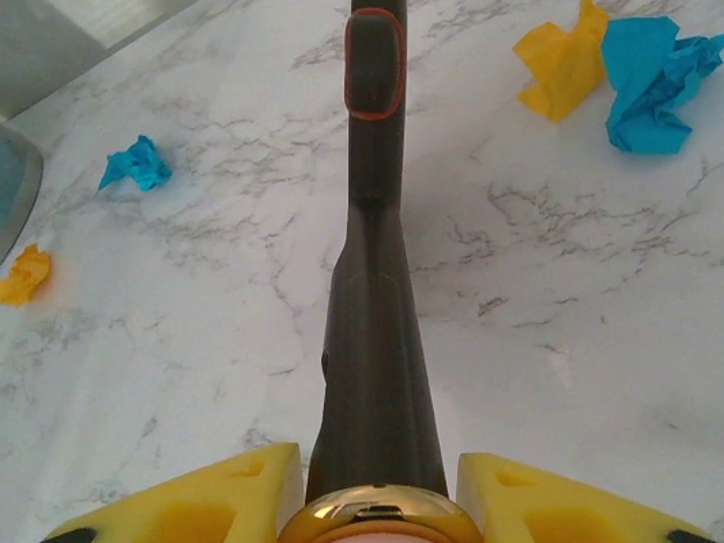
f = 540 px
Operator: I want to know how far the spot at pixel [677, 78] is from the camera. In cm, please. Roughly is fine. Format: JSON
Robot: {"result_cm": 21}
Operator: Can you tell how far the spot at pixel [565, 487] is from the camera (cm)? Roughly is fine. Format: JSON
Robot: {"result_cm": 7}
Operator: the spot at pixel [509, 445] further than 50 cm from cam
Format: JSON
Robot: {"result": false}
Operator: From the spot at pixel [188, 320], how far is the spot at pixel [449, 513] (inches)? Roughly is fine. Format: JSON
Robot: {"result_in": 12}
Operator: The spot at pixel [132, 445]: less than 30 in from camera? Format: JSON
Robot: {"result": true}
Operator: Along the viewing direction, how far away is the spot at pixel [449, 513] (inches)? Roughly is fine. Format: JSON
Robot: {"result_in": 3}
